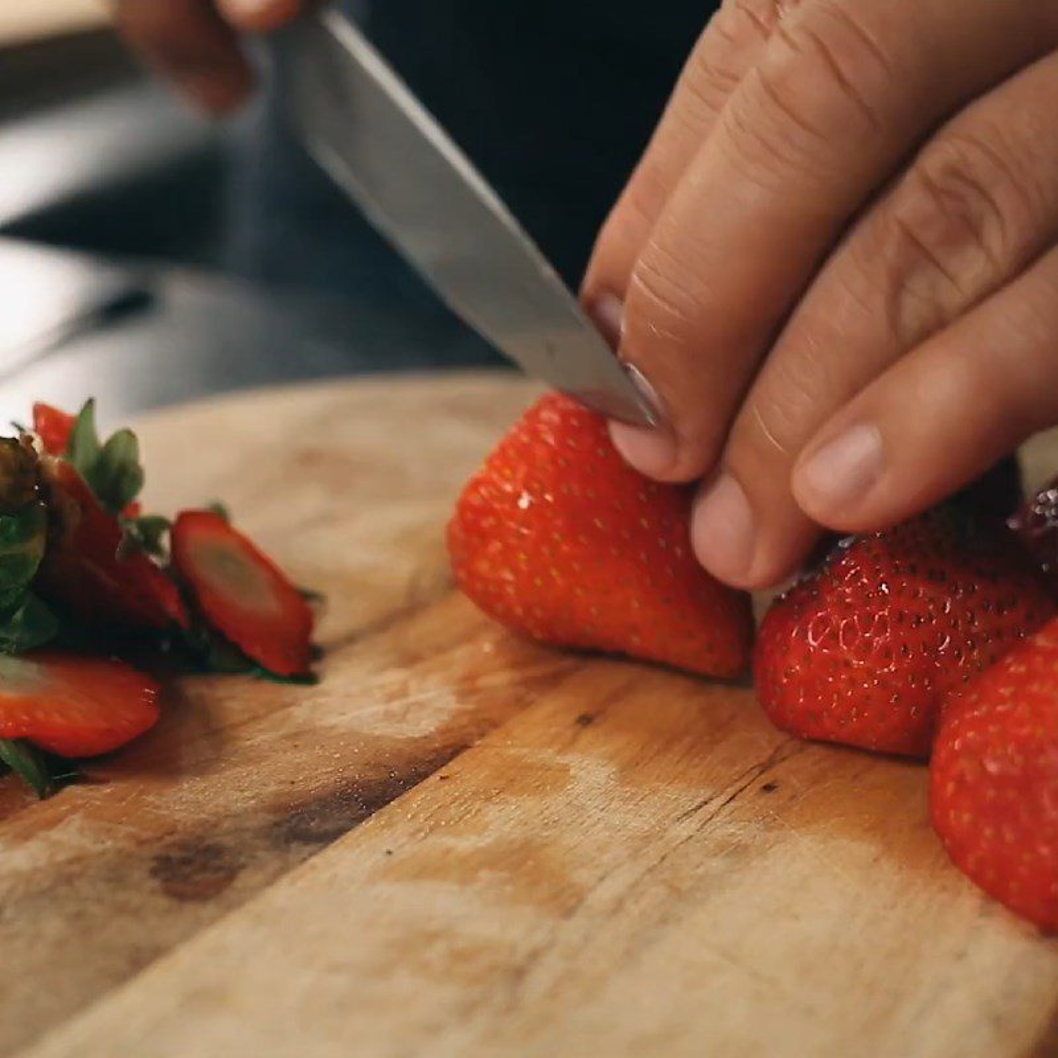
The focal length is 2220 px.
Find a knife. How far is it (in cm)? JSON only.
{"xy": [445, 213], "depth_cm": 34.4}
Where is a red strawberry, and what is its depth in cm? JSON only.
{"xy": [591, 550], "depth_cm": 33.1}
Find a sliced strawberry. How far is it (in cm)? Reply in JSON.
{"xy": [102, 565], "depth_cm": 32.6}
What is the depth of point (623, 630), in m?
0.332
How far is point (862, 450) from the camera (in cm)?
29.2
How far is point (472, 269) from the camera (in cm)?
34.2
